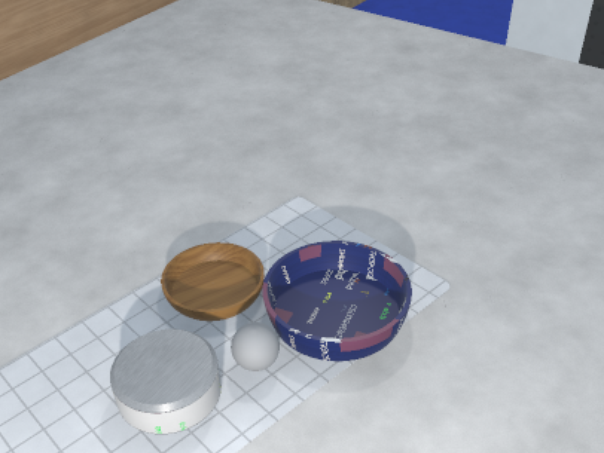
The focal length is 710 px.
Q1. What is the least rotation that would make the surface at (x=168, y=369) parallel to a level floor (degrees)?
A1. 0

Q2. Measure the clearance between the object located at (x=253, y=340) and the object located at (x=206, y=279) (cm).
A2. 3.3

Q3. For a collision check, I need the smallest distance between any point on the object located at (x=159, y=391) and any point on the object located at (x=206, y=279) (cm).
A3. 3.5

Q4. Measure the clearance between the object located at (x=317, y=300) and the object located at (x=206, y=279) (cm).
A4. 0.6

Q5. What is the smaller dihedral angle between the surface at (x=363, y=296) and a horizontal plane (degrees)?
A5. 0

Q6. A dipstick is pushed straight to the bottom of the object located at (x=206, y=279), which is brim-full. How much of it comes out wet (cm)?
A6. 1.6

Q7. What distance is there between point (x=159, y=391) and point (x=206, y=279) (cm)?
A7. 16.4

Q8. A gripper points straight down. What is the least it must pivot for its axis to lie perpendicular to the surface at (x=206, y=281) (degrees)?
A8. 0

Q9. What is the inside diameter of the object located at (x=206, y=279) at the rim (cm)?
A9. 9.0

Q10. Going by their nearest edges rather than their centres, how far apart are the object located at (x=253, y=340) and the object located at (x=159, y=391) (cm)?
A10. 1.4

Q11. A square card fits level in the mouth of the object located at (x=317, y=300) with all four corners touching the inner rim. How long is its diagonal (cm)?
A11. 12.0

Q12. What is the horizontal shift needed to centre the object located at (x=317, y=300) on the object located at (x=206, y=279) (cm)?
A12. 11.6

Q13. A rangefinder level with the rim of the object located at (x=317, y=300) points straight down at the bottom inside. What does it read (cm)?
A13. 2.7

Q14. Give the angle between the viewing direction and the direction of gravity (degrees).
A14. 52

